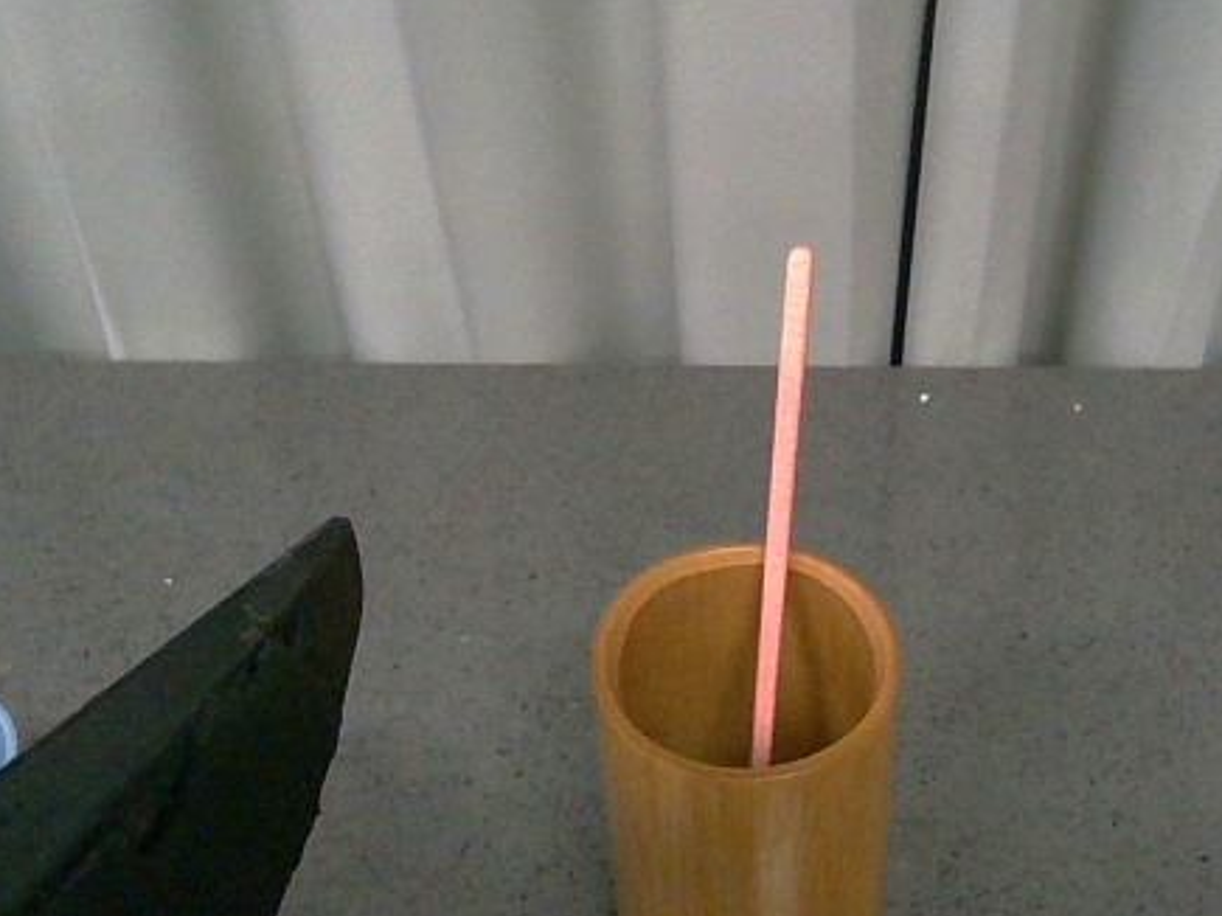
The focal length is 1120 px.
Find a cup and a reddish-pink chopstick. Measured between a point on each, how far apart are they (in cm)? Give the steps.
Cup: at (743, 864), depth ≈ 26.9 cm
Reddish-pink chopstick: at (799, 285), depth ≈ 30.7 cm
Difference in the image plane ≈ 14.1 cm
Depth difference = 30.7 - 26.9 = 3.8 cm
Total distance = sqrt(difference in the image plane^2 + depth difference^2) = sqrt(14.1^2 + 3.8^2) = 14.6 cm
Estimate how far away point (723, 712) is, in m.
0.341
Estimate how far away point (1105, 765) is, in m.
0.409
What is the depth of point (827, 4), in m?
0.539
